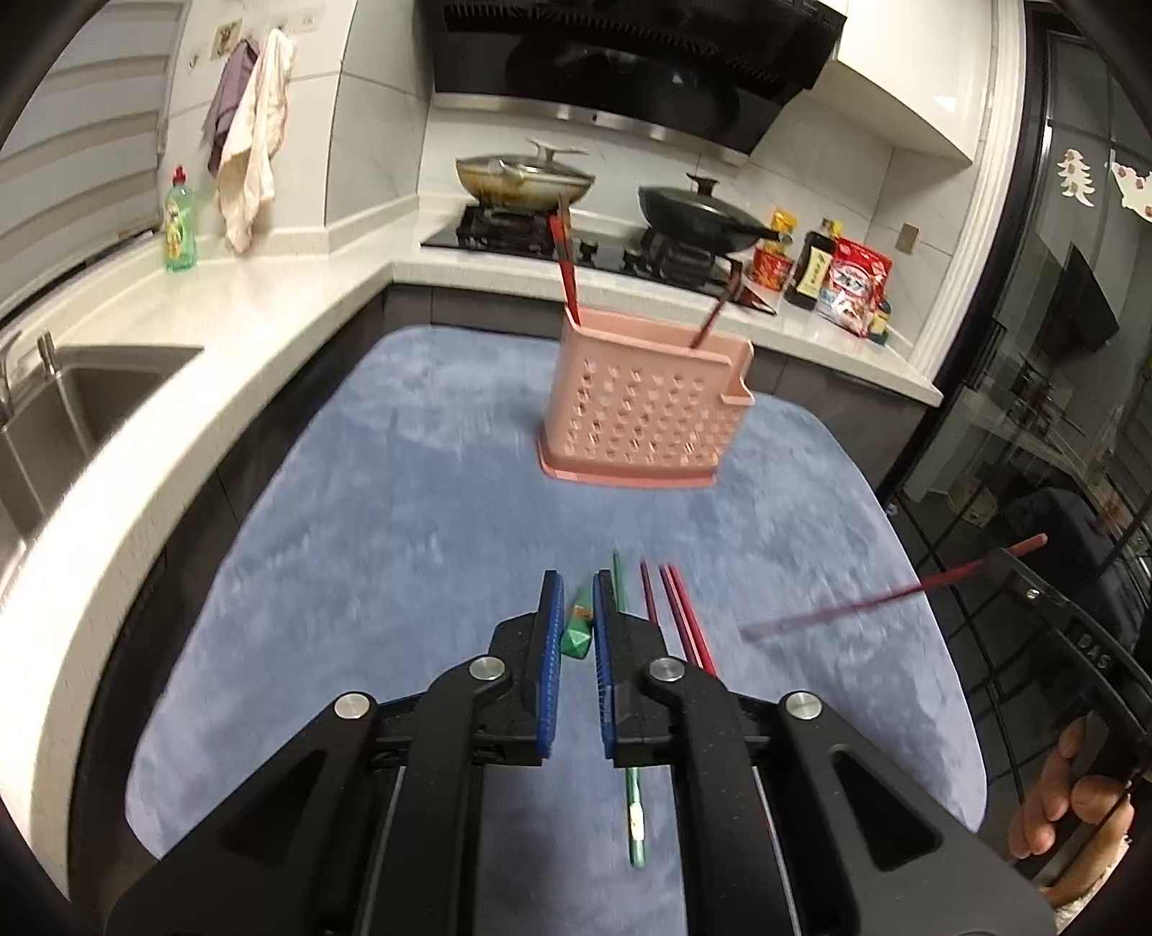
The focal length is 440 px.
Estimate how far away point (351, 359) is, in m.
0.612
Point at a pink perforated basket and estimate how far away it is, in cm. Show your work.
Location: (645, 418)
Opposite edges: (633, 487), (665, 321)
Apparent span = sqrt((665 - 633)^2 + (487 - 321)^2) = 169 px
Actual span ≈ 15.9 cm
Depth = focal length * actual span / apparent span = 440 * 15.9 / 169 = 41.4 cm
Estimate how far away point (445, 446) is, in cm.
40.6
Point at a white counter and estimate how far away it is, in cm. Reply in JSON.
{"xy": [217, 346], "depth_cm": 36.4}
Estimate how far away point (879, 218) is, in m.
1.049
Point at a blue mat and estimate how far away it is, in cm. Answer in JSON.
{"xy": [361, 541], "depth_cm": 30.3}
